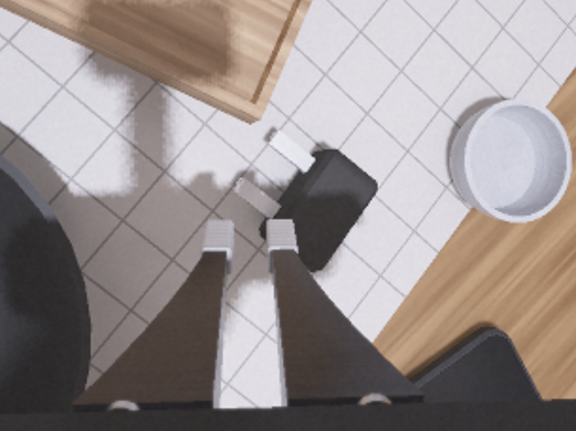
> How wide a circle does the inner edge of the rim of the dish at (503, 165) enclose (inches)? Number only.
1.8
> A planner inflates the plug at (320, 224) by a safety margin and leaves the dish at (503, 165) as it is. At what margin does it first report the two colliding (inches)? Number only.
1.5
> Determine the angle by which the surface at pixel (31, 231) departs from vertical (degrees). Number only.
38
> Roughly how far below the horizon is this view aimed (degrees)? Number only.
74
